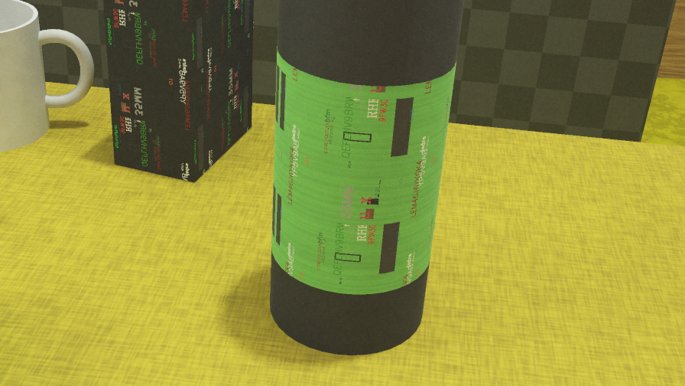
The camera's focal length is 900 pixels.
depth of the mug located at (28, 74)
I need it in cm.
64.8 centimeters

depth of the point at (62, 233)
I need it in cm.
56.7 centimeters

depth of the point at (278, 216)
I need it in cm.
47.0 centimeters

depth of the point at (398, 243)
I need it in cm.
45.5 centimeters

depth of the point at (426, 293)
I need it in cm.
53.6 centimeters

